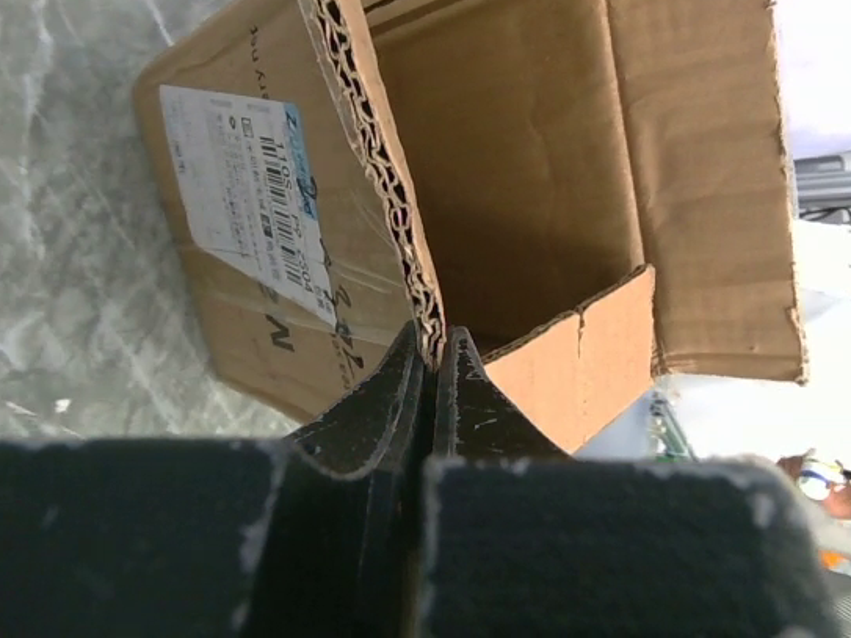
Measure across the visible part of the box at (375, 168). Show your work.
True size ≈ 27.6 cm
Endpoints: (155, 168), (785, 168)
Apparent size = 785 − 155 = 630 px
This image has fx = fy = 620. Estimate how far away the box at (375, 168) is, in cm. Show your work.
Depth = focal length × true size / apparent size = 620 × 27.6 / 630 = 27.2 cm
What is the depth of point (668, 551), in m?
0.03
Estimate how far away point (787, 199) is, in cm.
21.8
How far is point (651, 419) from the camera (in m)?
0.99
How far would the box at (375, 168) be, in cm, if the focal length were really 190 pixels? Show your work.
Depth = focal length × true size / apparent size = 190 × 27.6 / 630 = 8.3 cm
